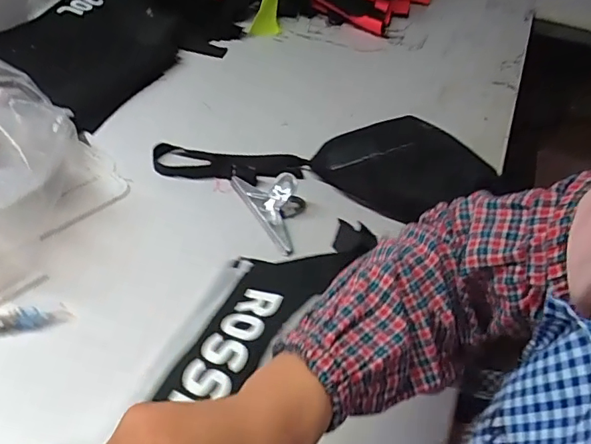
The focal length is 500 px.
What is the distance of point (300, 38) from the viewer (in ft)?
3.62

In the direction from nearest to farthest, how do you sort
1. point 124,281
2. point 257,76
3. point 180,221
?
point 124,281 → point 180,221 → point 257,76

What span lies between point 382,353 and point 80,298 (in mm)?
381

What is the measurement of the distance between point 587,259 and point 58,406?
1.473 feet

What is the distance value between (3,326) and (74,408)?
0.392 feet

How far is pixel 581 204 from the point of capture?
0.29 meters

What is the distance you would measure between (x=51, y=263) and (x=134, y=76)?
0.52 metres

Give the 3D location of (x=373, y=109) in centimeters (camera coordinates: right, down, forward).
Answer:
(17.9, -25.8, 115.5)

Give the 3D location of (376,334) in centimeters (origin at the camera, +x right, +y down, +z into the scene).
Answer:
(5.1, 7.1, 31.7)

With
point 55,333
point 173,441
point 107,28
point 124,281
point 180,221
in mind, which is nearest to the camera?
point 173,441

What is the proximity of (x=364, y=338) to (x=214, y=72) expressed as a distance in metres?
0.82

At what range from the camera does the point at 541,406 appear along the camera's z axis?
0.27 m

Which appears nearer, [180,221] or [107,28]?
[180,221]

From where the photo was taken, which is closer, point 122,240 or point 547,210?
point 547,210

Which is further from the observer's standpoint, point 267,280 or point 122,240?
point 122,240

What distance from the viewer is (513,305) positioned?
12.82 inches

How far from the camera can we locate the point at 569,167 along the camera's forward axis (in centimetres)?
224.0

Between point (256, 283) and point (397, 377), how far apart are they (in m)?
0.25

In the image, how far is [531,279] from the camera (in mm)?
307

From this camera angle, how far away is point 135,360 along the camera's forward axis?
1.695ft

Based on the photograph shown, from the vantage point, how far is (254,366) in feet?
1.54

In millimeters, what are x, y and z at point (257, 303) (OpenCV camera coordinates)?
(-40, 86, 525)

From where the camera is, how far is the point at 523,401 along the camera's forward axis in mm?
285
